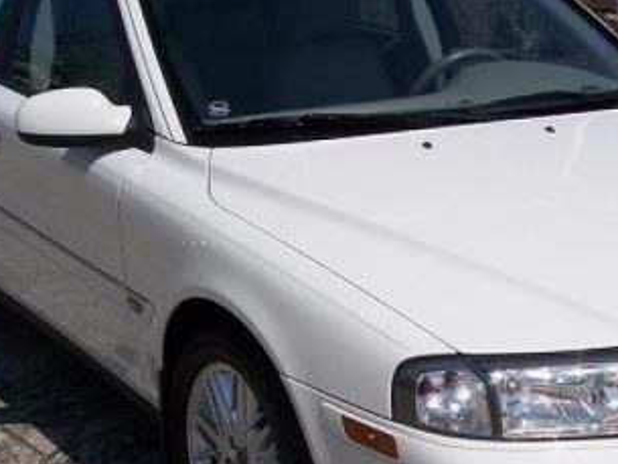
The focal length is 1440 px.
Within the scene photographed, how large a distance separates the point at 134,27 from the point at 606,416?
1.91 meters

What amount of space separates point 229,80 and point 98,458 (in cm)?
136

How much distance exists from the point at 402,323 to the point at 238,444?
758mm

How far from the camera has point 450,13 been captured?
183 inches

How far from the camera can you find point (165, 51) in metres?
4.13

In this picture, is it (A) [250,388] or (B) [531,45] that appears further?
(B) [531,45]

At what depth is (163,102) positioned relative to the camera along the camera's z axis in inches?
159

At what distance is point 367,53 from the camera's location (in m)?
4.32

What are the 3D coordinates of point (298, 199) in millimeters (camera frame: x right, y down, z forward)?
(-24, -80, 3592)

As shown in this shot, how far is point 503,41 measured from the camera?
464cm

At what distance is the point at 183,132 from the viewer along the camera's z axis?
395cm

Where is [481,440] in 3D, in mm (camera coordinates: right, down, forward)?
(355, 430, 2942)

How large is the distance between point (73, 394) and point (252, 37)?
1.65 meters

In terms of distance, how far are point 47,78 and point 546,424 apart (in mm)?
2306

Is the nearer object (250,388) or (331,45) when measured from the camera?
(250,388)

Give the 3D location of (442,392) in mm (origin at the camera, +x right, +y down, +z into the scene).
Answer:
(278, 333, 2982)

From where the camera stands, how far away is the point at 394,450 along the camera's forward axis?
3.01 metres

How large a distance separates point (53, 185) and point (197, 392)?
0.96 metres

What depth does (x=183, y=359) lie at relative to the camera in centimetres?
377

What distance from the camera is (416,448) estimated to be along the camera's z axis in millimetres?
2968
